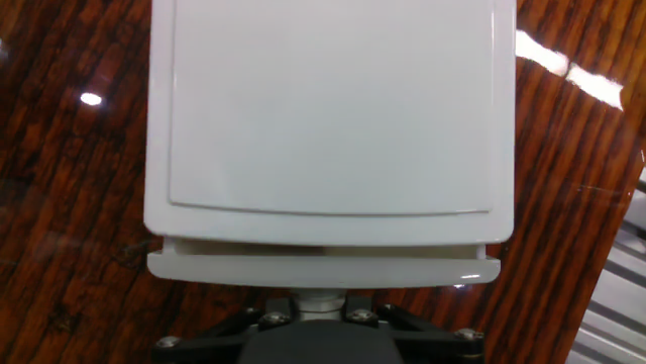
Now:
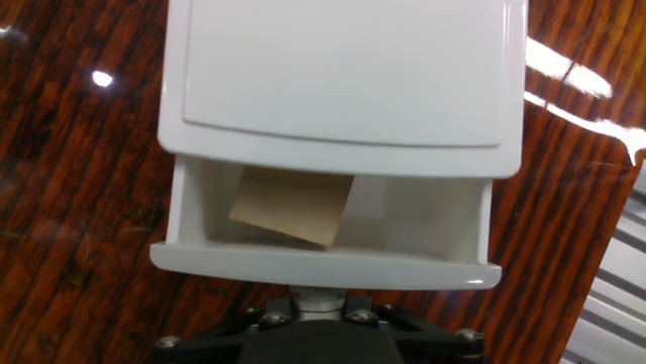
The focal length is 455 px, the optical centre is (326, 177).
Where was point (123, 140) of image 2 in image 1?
[108, 181]
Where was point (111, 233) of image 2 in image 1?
[98, 275]
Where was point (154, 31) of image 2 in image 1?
[138, 70]
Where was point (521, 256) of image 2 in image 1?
[512, 290]
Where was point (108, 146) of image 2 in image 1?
[93, 187]
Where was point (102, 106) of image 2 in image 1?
[86, 146]
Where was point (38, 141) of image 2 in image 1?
[22, 184]
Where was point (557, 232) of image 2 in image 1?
[548, 265]
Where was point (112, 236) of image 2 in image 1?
[99, 278]
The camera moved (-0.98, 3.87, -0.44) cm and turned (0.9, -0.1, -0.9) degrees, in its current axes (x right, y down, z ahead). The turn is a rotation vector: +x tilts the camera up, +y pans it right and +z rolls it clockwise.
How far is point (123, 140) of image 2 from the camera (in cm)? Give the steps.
Match in image 1: (108, 181)
Lens distortion: small
With the camera's turn undone = (108, 181) rotated by (-0.9, 0.1, 0.9) degrees = (109, 185)
Shift in y = 185 - 140 = 45 px
Pixels from centre = 185 - 177 = 8 px
Depth = (focal length × move down - pixels from centre × move ahead) / shift = (455 × 3.87 - 8 × (-0.44)) / 45 = (1760.85 - (-3.52)) / 45 = 1764.37 / 45 = 39.2 cm
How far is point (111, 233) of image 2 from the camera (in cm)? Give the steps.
Match in image 1: (98, 275)
Lens distortion: small
With the camera's turn undone = (98, 275) rotated by (-0.9, 0.1, 0.9) degrees = (97, 279)
Shift in y = 279 - 233 = 46 px
Pixels from centre = 279 - 177 = 102 px
Depth = (focal length × move down - pixels from centre × move ahead) / shift = (455 × 3.87 - 102 × (-0.44)) / 46 = (1760.85 - (-44.88)) / 46 = 1805.73 / 46 = 39.3 cm
